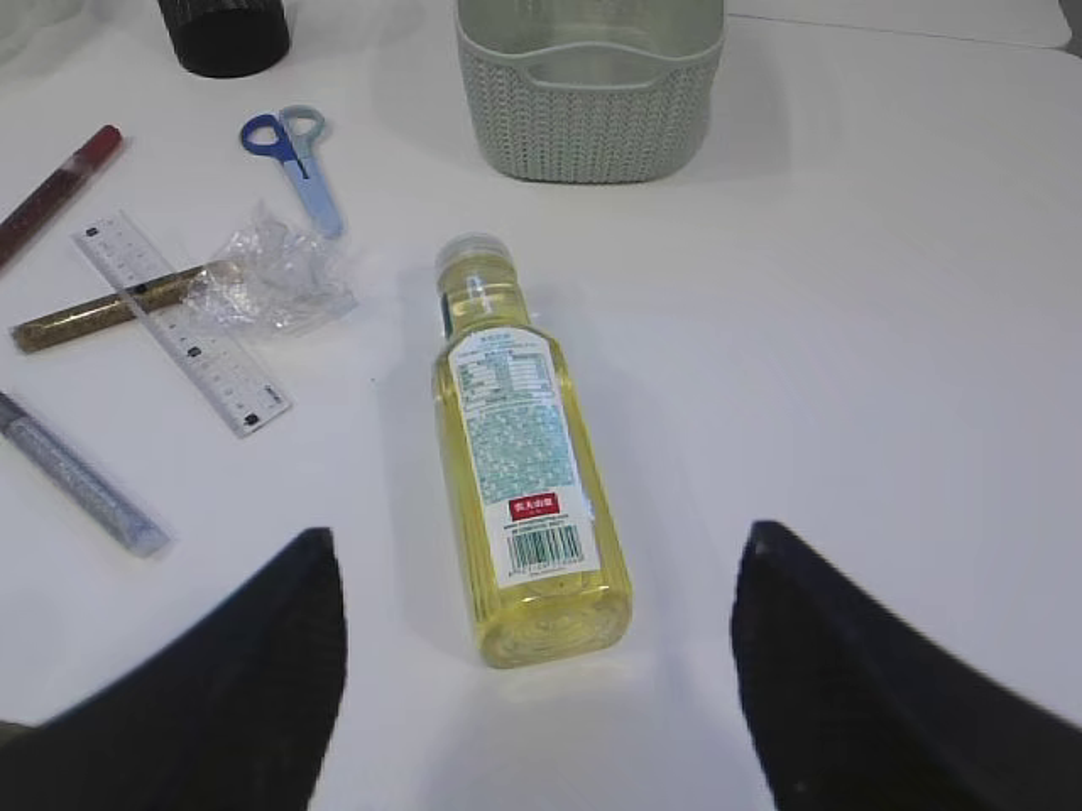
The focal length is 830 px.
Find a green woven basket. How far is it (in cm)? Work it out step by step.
Pixel: (592, 87)
Edges: (465, 92), (710, 92)
Span in the image = 710 - 465 = 245 px
True span ≈ 13.9 cm
Depth = focal length · true span / span in the image = 830 · 13.9 / 245 = 47.1 cm
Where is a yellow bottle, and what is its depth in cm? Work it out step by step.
Pixel: (516, 458)
Edges: (443, 461), (589, 432)
Span in the image = √((589 - 443)² + (461 - 432)²) = 149 px
True span ≈ 6.0 cm
Depth = focal length · true span / span in the image = 830 · 6.0 / 149 = 33.4 cm
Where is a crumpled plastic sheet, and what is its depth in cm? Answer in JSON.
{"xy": [273, 272], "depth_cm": 44.9}
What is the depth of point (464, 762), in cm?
30.7
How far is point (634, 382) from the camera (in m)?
0.416
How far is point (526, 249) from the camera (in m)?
0.475
